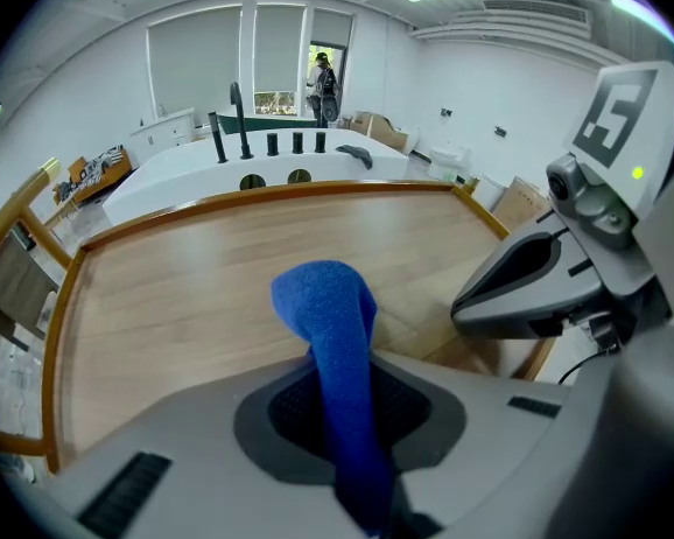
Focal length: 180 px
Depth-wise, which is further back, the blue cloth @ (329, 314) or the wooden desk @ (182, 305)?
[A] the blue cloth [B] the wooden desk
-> B
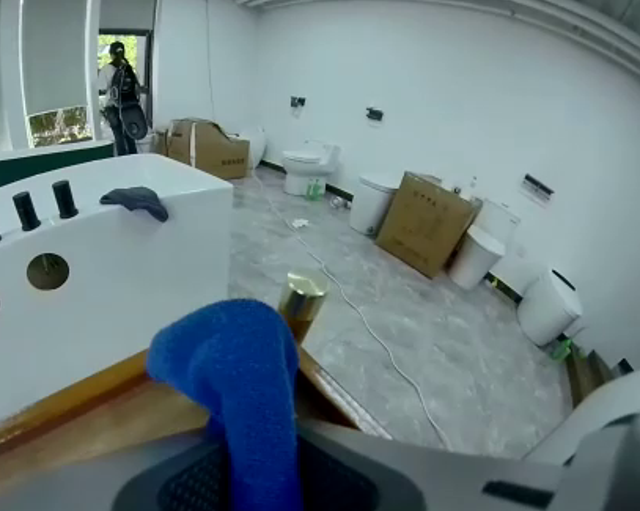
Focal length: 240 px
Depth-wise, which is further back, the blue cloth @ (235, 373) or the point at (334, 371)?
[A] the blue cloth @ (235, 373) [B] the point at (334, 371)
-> B
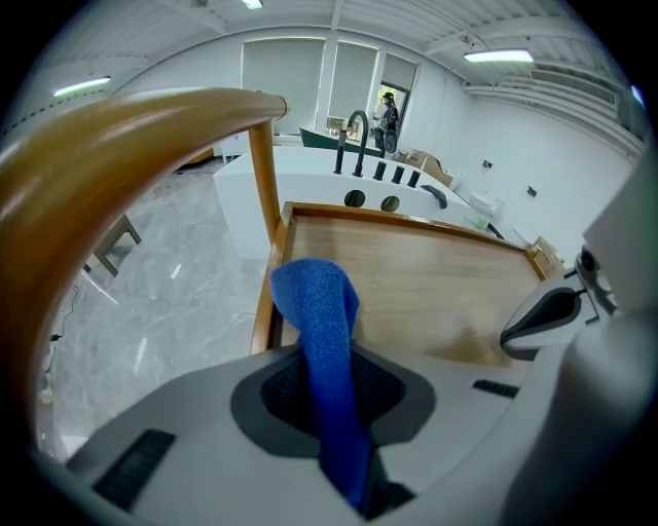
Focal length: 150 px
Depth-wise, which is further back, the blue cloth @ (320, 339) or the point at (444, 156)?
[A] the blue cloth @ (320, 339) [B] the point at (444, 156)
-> B
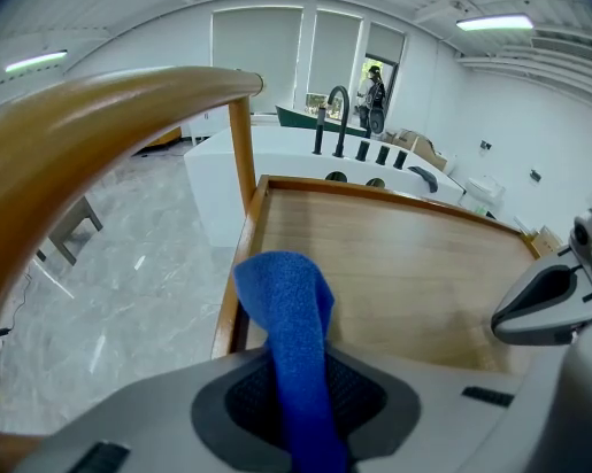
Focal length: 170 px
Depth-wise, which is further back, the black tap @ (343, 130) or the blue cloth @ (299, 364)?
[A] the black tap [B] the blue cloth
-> A
